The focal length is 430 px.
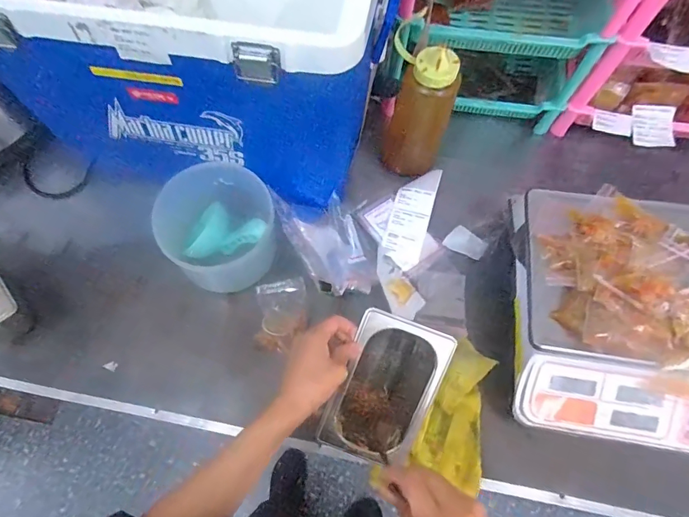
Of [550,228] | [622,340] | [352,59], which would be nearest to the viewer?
[352,59]

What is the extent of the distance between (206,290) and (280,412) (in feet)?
0.97

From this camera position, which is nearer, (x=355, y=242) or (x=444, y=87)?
(x=444, y=87)

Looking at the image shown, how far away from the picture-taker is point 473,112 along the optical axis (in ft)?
2.45

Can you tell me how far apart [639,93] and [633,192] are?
6.02 inches

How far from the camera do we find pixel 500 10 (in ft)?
2.15

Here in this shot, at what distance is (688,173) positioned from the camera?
2.426 ft

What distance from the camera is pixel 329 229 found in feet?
2.14

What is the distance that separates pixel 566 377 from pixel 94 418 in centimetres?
127.7

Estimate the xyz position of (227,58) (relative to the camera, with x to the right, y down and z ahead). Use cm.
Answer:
(-11.3, -19.2, 40.4)

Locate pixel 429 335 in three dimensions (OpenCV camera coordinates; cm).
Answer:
(9.6, 8.9, 50.8)

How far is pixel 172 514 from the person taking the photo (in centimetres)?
35.6

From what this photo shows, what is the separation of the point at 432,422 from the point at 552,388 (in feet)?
0.52

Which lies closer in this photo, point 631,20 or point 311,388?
point 311,388

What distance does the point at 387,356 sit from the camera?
60.3 cm

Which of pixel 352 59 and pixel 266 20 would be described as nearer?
pixel 352 59

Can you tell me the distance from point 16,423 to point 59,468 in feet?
0.59

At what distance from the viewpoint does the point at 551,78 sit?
73.9cm

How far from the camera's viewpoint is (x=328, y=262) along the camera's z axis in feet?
2.14

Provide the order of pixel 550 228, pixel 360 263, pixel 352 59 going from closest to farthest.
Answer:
1. pixel 352 59
2. pixel 550 228
3. pixel 360 263

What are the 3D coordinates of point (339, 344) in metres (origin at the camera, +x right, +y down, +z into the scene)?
(-0.007, 0.099, 0.500)

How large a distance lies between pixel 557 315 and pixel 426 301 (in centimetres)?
17.7

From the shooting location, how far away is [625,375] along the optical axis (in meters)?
0.55
